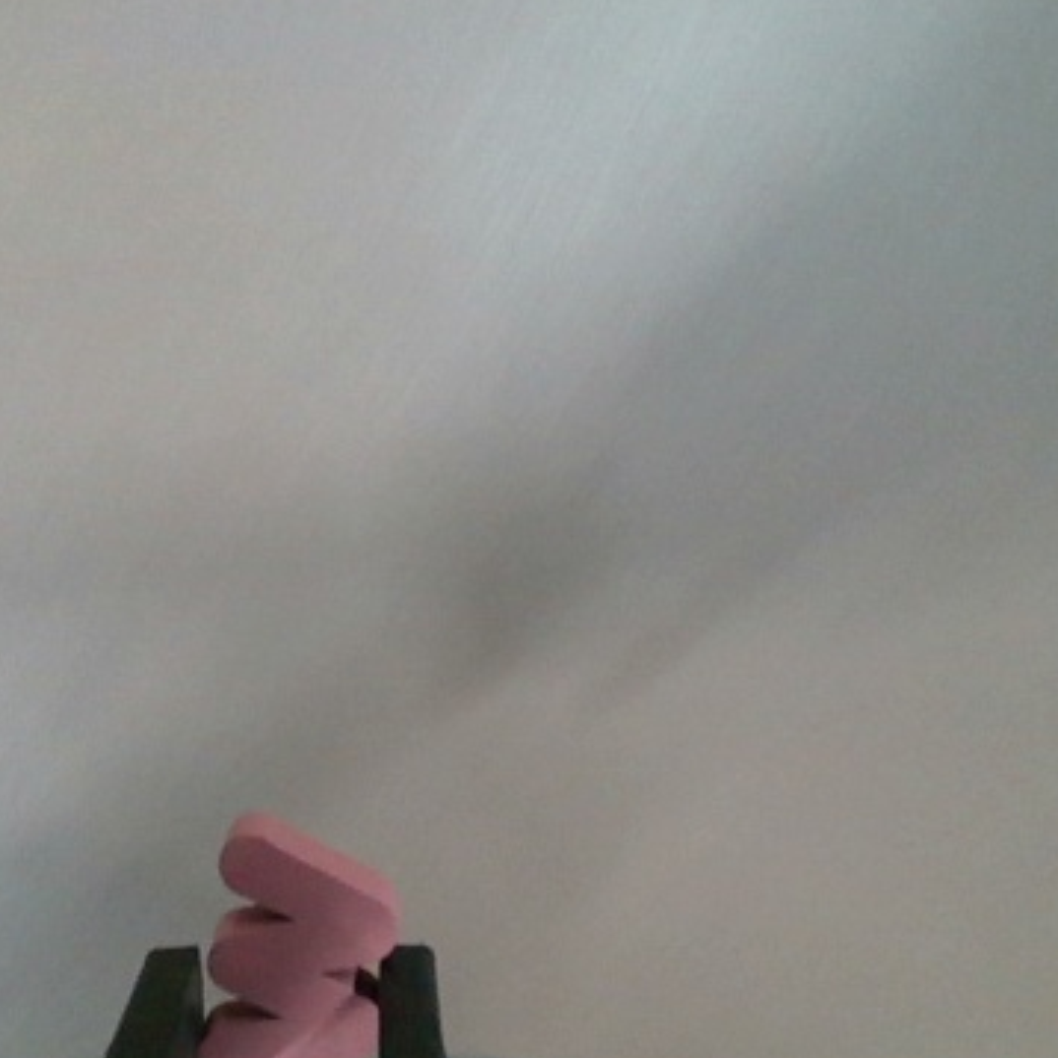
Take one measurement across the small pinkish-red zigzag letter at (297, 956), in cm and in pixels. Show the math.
True span ≈ 2.2 cm
Endpoints: (211, 946), (376, 966)
Span in the image = √((376 - 211)² + (966 - 946)²) = 166 px
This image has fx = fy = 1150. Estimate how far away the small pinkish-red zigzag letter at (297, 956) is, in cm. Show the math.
Depth = focal length · true span / span in the image = 1150 · 2.2 / 166 = 15.2 cm
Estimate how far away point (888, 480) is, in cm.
22.8
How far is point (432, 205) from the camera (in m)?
0.221
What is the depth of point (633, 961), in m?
0.247
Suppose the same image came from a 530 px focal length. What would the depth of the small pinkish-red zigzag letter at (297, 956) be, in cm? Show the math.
Depth = focal length · true span / span in the image = 530 · 2.2 / 166 = 7.0 cm
